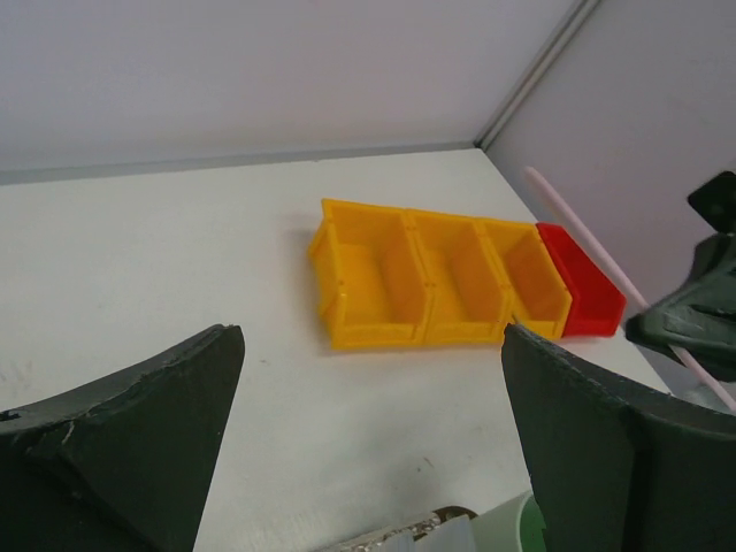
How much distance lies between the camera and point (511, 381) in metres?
0.14

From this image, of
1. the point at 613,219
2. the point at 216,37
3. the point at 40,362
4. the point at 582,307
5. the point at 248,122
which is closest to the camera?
the point at 40,362

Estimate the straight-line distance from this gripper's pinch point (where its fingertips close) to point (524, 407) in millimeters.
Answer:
53

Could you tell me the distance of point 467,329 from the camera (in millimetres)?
584

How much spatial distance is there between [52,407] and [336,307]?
42.2 centimetres

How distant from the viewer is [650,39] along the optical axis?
70.1 centimetres

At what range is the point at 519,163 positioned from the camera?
0.93m

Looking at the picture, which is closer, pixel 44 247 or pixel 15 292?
pixel 15 292

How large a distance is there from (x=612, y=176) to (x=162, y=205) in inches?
28.80

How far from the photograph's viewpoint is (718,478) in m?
0.06

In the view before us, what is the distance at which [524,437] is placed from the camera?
12.6 cm

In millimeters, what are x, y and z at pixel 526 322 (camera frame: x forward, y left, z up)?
(625, -219, -58)

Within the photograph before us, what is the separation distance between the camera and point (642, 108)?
73.1cm

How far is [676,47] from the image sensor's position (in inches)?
26.67

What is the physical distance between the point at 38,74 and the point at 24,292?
0.717 ft

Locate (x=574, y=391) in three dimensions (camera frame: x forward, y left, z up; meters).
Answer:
(0.095, -0.043, -0.023)

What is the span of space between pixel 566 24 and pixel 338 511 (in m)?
0.84

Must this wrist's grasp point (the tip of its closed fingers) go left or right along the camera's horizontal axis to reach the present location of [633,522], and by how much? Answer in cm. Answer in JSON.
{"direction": "right", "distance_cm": 4.3}

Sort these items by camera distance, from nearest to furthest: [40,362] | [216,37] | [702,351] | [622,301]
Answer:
[702,351] < [40,362] < [216,37] < [622,301]

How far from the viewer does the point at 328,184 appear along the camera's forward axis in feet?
2.29

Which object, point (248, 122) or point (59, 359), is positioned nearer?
point (59, 359)

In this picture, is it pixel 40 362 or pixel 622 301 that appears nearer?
pixel 40 362

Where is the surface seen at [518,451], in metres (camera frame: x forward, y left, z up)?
(0.559, -0.186, -0.213)

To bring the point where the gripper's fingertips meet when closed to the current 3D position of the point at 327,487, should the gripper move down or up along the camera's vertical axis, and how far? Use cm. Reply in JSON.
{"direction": "down", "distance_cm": 18.7}

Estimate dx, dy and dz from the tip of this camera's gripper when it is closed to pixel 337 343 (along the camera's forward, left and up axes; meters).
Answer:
(0.359, 0.035, -0.052)

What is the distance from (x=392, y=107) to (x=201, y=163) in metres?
0.33

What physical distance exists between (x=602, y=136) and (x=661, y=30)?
6.71 inches
